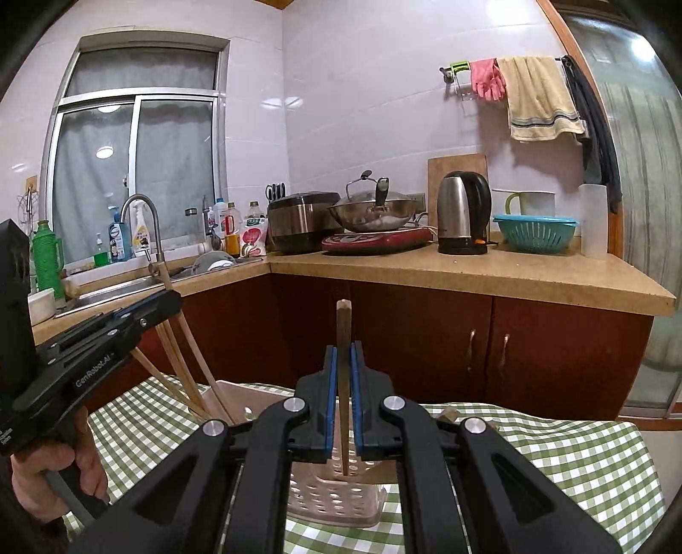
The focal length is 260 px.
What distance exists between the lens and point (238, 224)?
1159 mm

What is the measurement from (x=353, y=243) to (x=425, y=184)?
1.650 feet

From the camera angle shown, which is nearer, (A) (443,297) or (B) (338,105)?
(A) (443,297)

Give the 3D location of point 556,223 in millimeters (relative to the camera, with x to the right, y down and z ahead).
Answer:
(553, -169, 493)

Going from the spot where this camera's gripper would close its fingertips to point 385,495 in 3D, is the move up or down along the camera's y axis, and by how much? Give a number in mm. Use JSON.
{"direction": "down", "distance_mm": 195}

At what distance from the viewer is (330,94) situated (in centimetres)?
117.9

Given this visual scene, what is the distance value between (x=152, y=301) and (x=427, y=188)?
107.5 centimetres

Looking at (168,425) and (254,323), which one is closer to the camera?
(168,425)

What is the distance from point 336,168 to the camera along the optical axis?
1297 millimetres

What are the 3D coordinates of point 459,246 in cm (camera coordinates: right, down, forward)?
(30.7, -11.0, 63.8)

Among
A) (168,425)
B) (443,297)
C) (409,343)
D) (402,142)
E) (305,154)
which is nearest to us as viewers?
(168,425)

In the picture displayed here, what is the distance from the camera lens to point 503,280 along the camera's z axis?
1.321 feet

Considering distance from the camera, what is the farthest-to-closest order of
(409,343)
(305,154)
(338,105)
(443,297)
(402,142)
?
(305,154)
(338,105)
(402,142)
(409,343)
(443,297)

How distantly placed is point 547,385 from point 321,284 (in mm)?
633

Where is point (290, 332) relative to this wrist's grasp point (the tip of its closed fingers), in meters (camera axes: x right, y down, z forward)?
(-0.191, 0.122, 0.797)

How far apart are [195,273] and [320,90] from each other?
123.2cm

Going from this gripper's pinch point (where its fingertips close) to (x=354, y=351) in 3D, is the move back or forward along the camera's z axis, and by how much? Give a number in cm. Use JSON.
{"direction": "back", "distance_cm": 1.8}

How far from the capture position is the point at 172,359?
8.03 inches

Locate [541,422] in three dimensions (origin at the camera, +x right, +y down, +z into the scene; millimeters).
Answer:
(318, 215, 287)

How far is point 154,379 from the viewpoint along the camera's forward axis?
0.49 m

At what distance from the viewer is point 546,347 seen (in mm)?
376

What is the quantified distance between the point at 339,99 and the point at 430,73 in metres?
0.54

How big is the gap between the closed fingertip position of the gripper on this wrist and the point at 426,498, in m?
0.09

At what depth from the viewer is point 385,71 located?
3.057ft

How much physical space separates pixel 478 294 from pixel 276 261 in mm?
664

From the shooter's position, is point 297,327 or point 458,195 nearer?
point 458,195

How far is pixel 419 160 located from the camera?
0.99 meters
